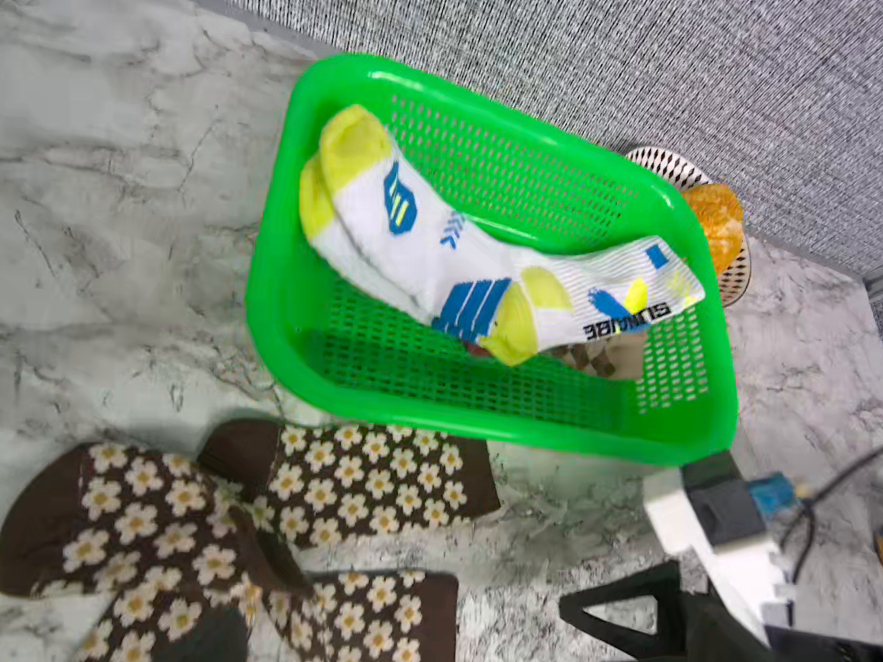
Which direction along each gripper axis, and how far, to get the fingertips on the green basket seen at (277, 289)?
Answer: 10.2 cm left; 0.8 cm up; 18.8 cm forward.
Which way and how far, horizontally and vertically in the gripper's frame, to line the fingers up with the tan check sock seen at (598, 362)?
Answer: 13.4 cm right; 10.6 cm down.
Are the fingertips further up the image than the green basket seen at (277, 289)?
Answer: No.
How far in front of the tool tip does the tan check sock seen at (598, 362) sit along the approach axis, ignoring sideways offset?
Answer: About 33.3 cm.
